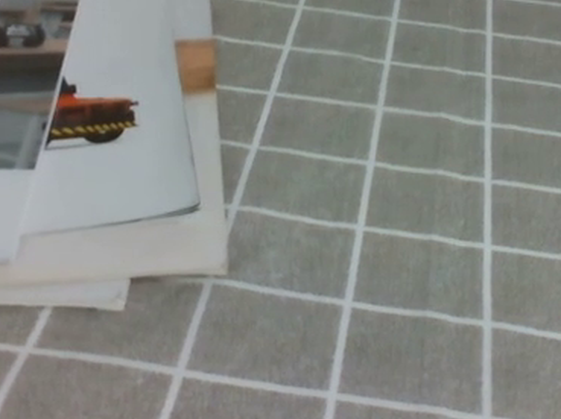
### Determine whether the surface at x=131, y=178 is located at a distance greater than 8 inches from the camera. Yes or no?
yes

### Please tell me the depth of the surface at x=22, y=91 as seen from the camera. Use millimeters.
384 millimeters

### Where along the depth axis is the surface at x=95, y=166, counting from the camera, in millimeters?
354 millimeters

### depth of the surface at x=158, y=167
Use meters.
0.353 meters

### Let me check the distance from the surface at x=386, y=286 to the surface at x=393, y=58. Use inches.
5.8 inches

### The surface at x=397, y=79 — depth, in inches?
16.6 inches

